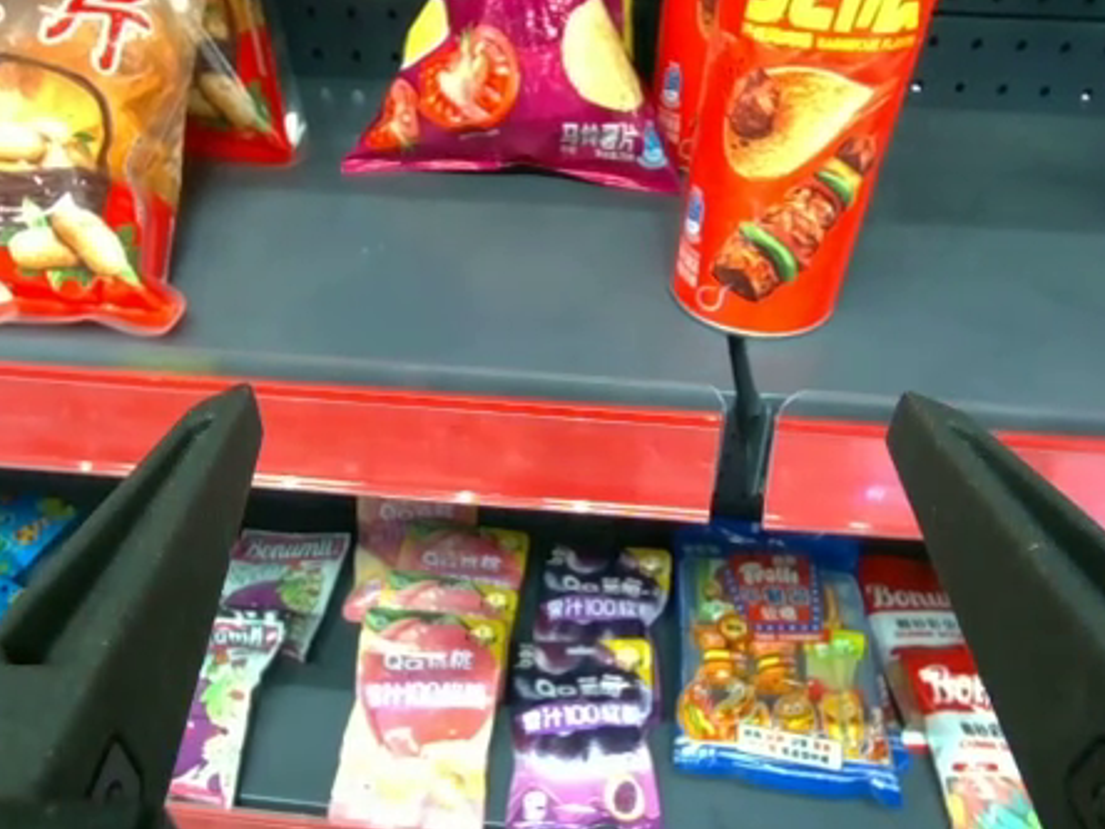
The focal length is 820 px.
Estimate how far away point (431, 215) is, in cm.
38.9
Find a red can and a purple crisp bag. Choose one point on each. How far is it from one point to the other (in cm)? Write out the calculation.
Red can: at (810, 51), depth: about 25.2 cm
Purple crisp bag: at (583, 787), depth: about 59.3 cm
Difference in the image plane: about 36.9 cm
Depth difference = 59.3 - 25.2 = 34.1 cm
Total distance = sqrt(difference in the image plane^2 + depth difference^2) = sqrt(36.9^2 + 34.1^2) = 50.2 cm
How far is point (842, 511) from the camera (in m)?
0.29
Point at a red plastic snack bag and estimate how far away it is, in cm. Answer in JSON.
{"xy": [516, 88], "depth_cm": 38.0}
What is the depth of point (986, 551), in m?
0.10
